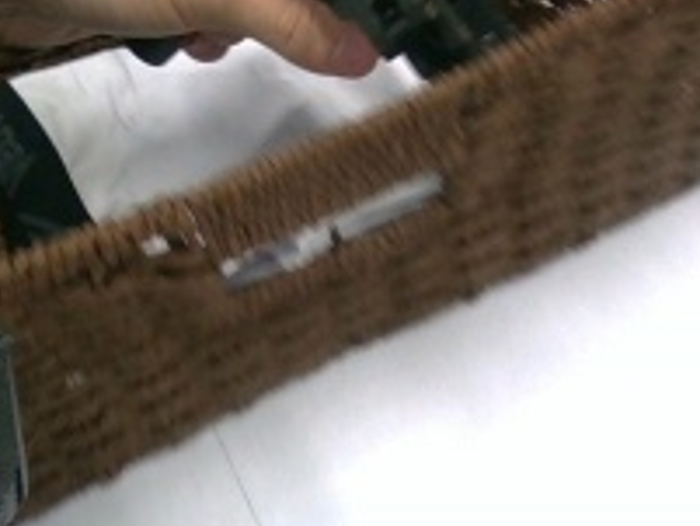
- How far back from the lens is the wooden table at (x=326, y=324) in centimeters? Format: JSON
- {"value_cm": null}
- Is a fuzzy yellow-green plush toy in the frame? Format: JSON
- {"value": false}
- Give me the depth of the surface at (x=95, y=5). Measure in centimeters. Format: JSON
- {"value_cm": 24.6}
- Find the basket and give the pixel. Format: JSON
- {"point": [562, 151]}
